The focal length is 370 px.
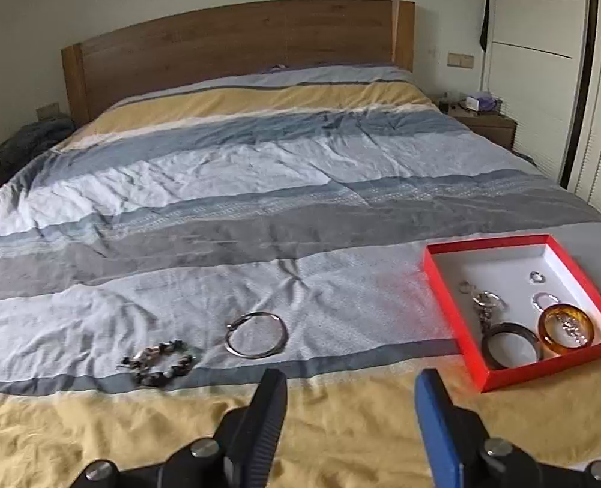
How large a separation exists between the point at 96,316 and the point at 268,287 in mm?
241

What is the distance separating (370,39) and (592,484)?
1994 mm

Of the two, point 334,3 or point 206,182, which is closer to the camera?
point 206,182

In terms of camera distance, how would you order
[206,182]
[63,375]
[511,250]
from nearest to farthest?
[63,375] → [511,250] → [206,182]

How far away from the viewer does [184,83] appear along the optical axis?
66.46 inches

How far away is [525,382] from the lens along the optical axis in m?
0.306

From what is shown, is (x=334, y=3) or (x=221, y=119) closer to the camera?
(x=221, y=119)

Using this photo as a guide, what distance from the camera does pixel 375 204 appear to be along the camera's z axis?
2.100 ft

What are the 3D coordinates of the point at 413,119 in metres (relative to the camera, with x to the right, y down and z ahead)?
(0.381, -0.441, 1.194)

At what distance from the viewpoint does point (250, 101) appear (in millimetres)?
1390

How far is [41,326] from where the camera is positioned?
0.430 metres

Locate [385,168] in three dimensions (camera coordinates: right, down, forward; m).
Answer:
(0.185, -0.168, 0.791)

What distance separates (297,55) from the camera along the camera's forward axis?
1691mm

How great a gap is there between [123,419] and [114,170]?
0.839 meters

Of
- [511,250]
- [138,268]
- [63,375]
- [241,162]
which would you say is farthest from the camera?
[241,162]

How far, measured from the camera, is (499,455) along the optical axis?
0.063 meters

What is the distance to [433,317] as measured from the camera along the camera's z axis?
1.307ft

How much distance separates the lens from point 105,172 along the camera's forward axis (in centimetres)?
96.8

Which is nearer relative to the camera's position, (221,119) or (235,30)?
(221,119)

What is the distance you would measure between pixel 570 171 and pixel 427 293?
143.0 cm

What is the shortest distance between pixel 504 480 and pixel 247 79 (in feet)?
5.410

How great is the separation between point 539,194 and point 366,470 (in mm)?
677

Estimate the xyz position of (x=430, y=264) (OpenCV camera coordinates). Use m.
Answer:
(0.160, 0.024, 0.438)
